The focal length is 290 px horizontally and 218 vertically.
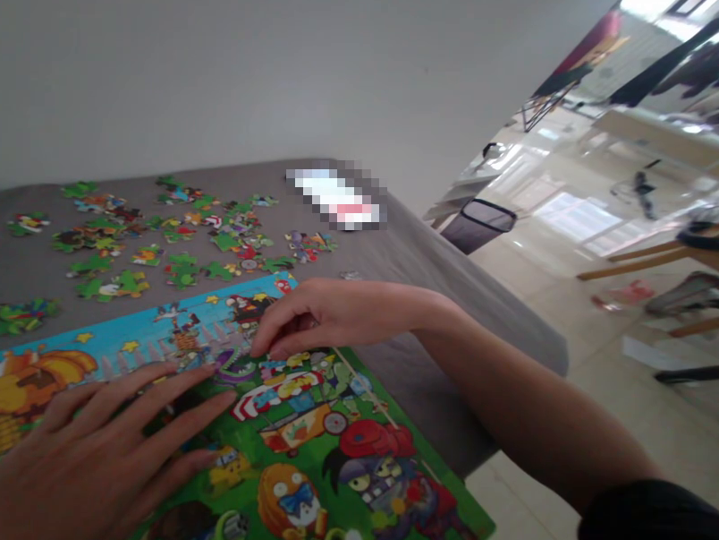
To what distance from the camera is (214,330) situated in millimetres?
234

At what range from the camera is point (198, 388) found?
199 mm

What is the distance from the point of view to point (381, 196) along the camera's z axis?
0.435 m

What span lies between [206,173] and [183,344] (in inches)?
12.14

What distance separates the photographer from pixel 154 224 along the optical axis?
284 millimetres

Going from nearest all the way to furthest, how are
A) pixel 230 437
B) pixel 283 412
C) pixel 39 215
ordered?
pixel 230 437, pixel 283 412, pixel 39 215

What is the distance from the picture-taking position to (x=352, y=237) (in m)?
0.380

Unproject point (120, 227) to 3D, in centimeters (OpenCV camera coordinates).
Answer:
(-26.1, -6.3, 26.6)

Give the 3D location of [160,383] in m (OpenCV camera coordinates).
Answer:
(-0.127, 0.098, 0.162)

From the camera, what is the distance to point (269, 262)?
1.011ft

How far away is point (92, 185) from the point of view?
0.922 feet

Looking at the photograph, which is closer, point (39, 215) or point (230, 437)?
point (230, 437)

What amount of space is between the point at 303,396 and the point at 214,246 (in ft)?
0.713

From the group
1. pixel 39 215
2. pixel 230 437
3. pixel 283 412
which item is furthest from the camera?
pixel 39 215

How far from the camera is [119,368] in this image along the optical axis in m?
0.187

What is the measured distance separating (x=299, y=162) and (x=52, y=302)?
0.401m

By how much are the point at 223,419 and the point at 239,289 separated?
0.480 feet

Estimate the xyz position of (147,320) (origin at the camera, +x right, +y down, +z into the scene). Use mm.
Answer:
(-185, 59, 217)

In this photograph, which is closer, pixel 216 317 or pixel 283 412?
pixel 283 412

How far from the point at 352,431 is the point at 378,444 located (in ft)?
0.072

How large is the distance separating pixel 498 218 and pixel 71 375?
1.538m

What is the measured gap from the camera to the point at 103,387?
142 millimetres
